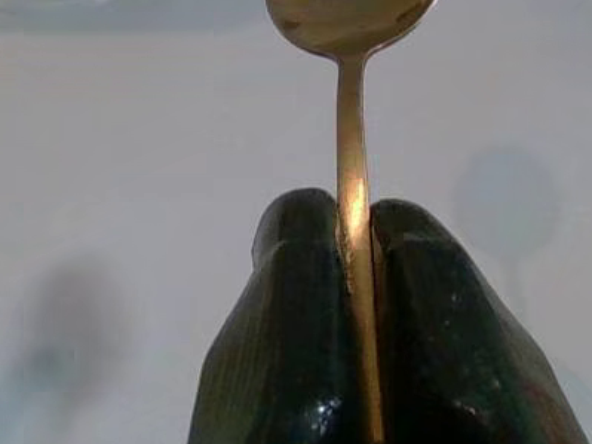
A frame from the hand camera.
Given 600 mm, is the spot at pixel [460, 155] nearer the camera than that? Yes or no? yes
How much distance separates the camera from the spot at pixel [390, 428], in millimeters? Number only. 66
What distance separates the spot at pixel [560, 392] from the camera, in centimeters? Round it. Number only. 6
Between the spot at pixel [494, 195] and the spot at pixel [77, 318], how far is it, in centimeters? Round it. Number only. 17
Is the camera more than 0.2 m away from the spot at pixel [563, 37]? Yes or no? yes
